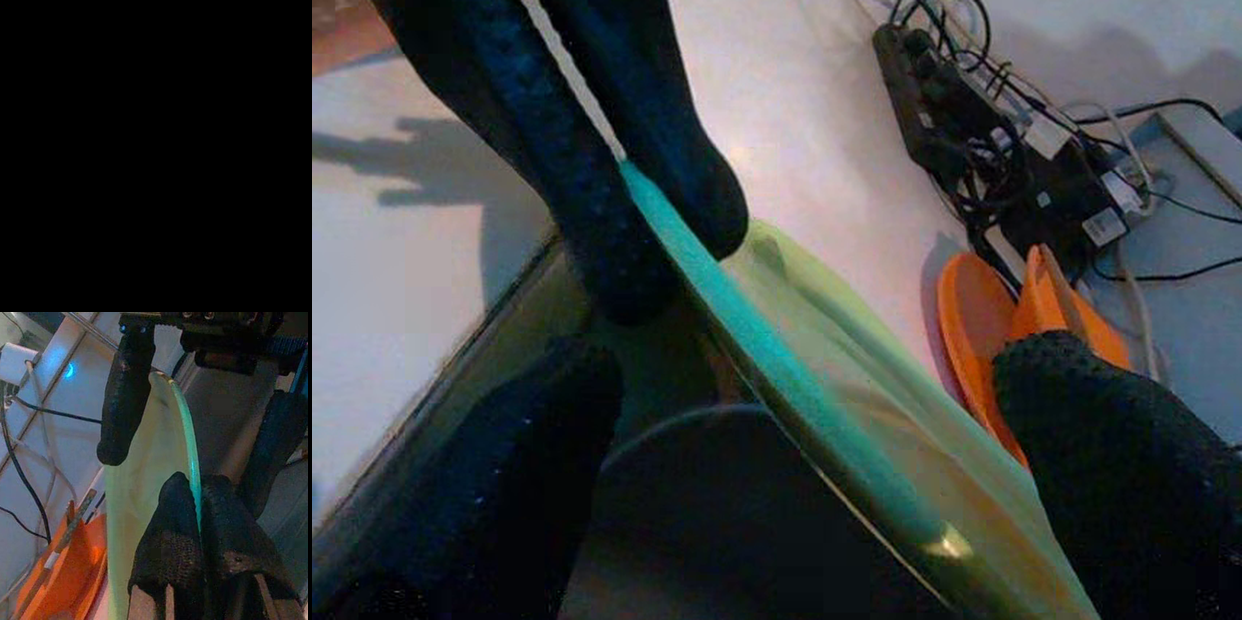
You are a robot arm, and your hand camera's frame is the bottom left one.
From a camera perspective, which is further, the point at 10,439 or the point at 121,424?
the point at 10,439

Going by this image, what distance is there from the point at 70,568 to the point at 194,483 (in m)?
0.305

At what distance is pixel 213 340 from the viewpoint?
0.134 meters

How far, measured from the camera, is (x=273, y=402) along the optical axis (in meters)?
0.113

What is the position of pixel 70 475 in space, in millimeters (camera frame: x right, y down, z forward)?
(-169, 20, 528)

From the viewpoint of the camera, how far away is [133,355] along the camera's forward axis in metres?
0.151

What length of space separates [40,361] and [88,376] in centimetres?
8.5

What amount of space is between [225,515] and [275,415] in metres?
0.064

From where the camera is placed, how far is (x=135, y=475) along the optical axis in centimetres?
21.5

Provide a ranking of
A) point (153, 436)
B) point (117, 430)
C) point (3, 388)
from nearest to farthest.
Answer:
point (117, 430), point (153, 436), point (3, 388)

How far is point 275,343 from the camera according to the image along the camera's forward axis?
0.382 ft

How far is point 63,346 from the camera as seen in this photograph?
19.11 inches

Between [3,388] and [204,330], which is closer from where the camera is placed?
[204,330]

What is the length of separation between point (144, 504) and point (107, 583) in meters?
0.175

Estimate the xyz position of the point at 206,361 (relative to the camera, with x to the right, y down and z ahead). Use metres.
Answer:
(0.031, -0.062, 0.151)

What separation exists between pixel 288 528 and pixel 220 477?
0.078 metres

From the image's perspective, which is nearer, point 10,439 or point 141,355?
point 141,355

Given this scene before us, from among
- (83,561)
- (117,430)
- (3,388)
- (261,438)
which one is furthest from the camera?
(3,388)

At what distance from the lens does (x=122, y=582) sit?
233 mm

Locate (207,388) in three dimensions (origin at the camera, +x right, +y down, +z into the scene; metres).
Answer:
(0.100, -0.144, 0.476)

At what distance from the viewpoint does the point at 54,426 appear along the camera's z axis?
1.654ft

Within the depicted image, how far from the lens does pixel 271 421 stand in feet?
0.362
